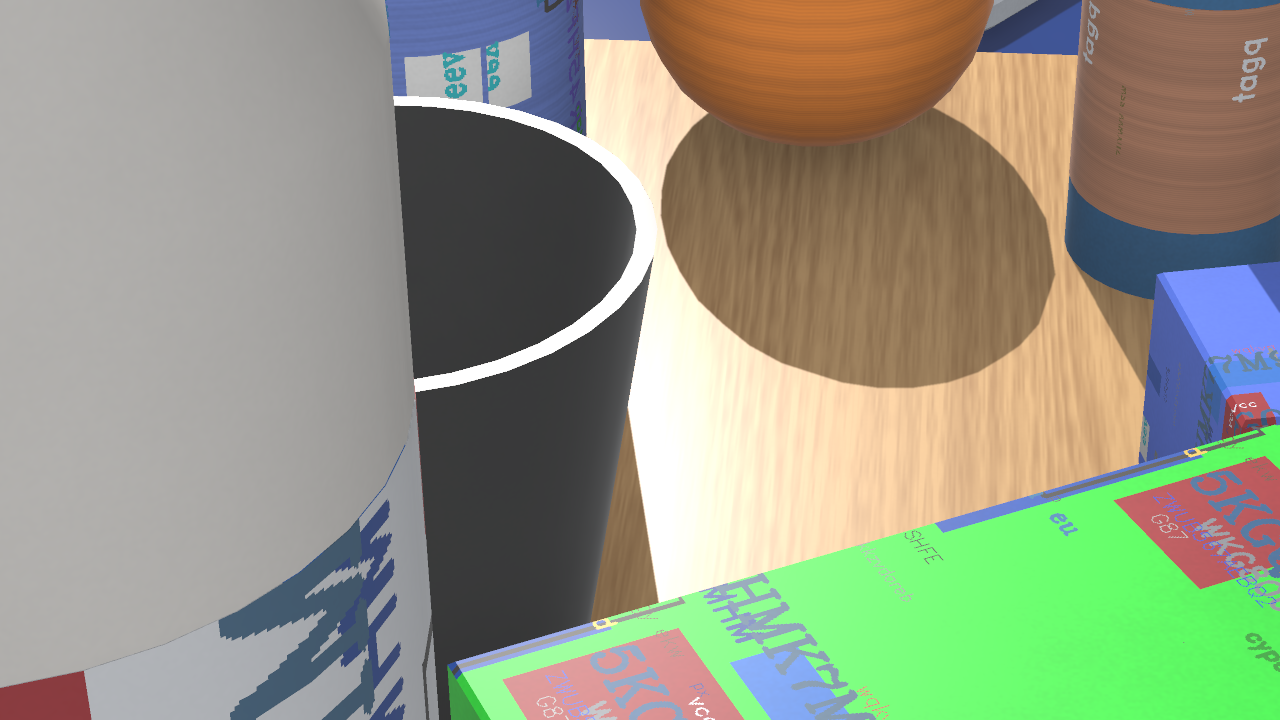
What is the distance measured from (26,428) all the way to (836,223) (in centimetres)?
36.4

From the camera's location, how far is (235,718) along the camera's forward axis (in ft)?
0.781

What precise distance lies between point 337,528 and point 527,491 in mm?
168

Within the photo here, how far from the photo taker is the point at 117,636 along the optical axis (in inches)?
8.94

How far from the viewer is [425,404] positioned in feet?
1.270

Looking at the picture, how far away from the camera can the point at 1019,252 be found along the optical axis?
21.92 inches

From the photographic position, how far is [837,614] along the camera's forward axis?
35.9 cm

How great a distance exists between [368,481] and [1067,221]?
33.1 cm

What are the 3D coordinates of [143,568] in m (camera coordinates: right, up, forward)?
(-0.038, -0.016, 0.225)

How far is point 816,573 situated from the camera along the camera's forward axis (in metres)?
0.366

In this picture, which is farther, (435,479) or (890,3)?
(890,3)

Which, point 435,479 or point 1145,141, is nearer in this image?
point 435,479

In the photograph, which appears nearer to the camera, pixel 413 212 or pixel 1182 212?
pixel 413 212

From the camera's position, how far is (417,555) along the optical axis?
0.260 metres

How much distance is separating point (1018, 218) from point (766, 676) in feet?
0.769

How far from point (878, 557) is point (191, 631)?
0.153 meters

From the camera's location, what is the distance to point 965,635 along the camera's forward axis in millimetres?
356

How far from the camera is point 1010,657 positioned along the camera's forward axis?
0.352 meters

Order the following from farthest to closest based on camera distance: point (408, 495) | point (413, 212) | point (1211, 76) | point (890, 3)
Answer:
1. point (890, 3)
2. point (1211, 76)
3. point (413, 212)
4. point (408, 495)

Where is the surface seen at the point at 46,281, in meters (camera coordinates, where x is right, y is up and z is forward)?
(-0.042, 0.006, 0.208)

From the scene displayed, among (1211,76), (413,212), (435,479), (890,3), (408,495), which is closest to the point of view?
(408,495)

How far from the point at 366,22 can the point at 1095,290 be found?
33.1cm

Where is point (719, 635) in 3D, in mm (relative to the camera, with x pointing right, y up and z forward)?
(10, -34, 356)
